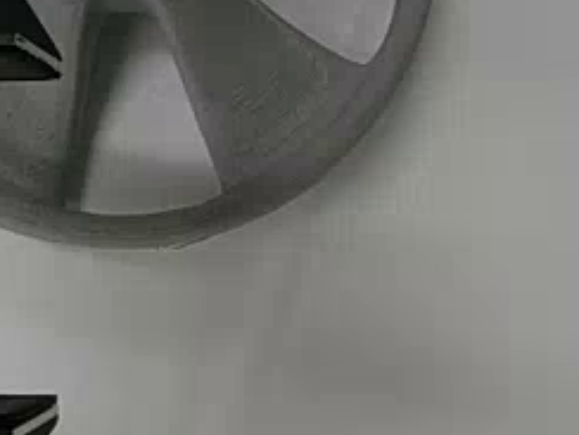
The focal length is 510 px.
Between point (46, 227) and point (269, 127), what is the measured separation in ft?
0.370

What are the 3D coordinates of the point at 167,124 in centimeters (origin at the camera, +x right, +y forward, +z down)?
(-6.3, 26.9, -4.8)

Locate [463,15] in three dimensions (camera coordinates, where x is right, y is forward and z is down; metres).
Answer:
(0.099, 0.293, -0.114)

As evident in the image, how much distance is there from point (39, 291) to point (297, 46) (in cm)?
18.2

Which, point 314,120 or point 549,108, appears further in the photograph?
point 549,108

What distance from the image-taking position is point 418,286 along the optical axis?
0.959 feet

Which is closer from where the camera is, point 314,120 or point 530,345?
point 314,120

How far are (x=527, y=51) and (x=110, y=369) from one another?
0.295m

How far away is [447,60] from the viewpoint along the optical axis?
0.292 metres

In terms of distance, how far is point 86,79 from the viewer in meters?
0.252

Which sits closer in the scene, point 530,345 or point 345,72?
point 345,72

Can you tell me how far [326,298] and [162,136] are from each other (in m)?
0.124

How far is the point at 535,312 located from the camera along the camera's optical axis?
30.0 centimetres

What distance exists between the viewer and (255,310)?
281 mm

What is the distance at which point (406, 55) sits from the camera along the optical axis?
0.238 m

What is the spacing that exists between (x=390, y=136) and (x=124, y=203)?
149mm

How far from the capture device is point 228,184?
25.9cm

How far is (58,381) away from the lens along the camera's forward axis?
0.269m

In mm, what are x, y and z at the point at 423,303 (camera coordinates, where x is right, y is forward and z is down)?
(77, 293, 49)

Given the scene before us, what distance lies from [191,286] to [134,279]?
3.0 cm

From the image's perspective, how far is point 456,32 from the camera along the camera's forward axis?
0.960 feet
